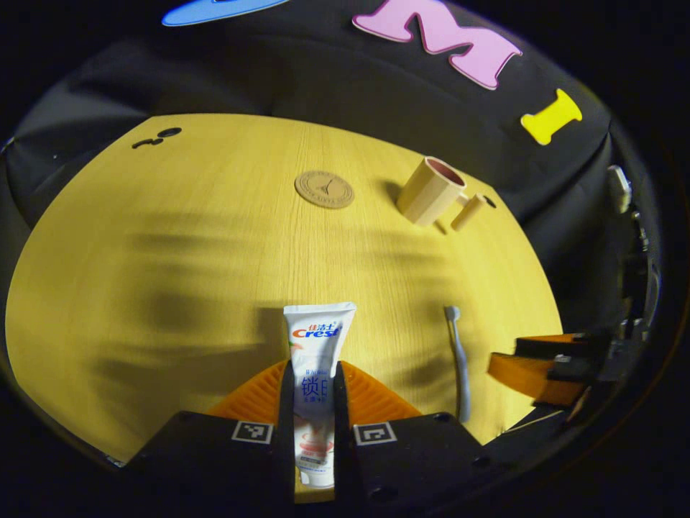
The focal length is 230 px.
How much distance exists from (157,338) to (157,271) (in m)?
0.077

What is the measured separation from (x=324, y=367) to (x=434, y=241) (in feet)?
0.973

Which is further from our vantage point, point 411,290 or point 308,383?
point 411,290

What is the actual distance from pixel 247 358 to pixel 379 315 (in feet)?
0.464

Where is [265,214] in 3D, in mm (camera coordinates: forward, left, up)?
(261, 95, 62)

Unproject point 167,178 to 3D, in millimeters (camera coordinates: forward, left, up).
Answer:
(232, 242, 133)

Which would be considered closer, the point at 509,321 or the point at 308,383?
the point at 308,383

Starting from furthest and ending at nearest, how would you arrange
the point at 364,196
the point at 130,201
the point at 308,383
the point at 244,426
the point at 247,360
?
the point at 364,196 > the point at 130,201 > the point at 247,360 > the point at 308,383 > the point at 244,426

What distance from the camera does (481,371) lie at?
0.238 m

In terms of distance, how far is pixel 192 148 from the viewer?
11.03 inches

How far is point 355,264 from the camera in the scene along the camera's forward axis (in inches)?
10.48

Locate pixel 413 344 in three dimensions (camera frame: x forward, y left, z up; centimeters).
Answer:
(23.2, -7.9, -10.7)

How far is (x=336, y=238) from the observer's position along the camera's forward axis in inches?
10.95

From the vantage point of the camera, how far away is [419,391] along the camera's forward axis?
19.9 centimetres

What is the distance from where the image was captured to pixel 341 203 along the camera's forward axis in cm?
31.6

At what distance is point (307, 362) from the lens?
4.72 inches

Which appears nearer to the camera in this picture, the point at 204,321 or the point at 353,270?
the point at 204,321

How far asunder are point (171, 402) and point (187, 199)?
0.257m

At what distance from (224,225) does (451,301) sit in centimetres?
30.9

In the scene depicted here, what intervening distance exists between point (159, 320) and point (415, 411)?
21.0 centimetres

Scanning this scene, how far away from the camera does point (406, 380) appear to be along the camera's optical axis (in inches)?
7.98

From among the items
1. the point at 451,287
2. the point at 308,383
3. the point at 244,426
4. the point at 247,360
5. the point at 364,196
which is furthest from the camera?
the point at 364,196

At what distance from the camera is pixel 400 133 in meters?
0.492
